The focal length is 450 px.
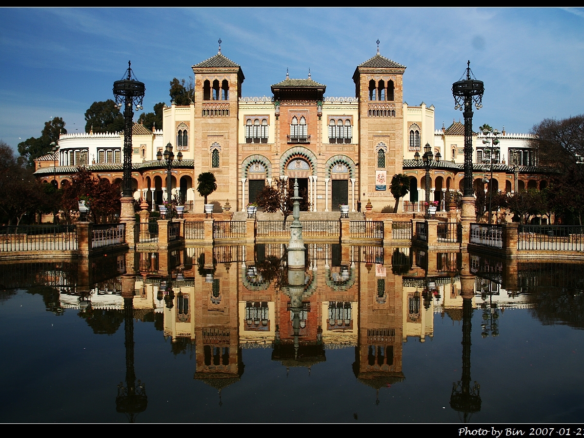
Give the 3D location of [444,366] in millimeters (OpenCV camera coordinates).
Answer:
(1724, 1659, 5056)

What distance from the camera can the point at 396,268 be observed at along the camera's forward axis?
13.1 metres

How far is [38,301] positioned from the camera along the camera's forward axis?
27.8 feet

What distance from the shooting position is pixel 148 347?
5.77 metres

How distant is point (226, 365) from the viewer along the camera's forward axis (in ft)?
16.8

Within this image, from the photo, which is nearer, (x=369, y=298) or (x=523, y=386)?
(x=523, y=386)

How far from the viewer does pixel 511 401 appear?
4093 mm

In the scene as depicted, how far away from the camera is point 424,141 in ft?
132

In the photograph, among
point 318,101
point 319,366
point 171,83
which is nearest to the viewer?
point 319,366

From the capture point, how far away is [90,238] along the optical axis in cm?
1493

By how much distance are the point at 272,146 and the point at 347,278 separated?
28.4 meters

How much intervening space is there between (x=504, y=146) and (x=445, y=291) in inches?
1691

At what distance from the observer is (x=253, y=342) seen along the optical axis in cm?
591

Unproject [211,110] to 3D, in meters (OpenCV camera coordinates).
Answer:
(-6.73, -8.99, 37.63)

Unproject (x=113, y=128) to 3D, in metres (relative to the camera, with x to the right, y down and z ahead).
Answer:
(-24.51, -12.54, 62.55)

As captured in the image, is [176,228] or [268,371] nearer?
[268,371]

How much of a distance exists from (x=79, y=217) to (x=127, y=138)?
21.9ft

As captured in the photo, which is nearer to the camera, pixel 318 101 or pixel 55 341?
pixel 55 341

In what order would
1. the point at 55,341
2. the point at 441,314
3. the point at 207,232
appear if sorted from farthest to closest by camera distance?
the point at 207,232 → the point at 441,314 → the point at 55,341

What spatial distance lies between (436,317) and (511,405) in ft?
10.6

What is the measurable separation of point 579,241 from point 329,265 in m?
10.7

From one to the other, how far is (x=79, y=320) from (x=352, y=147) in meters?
33.1

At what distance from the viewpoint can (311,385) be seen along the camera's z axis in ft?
14.8
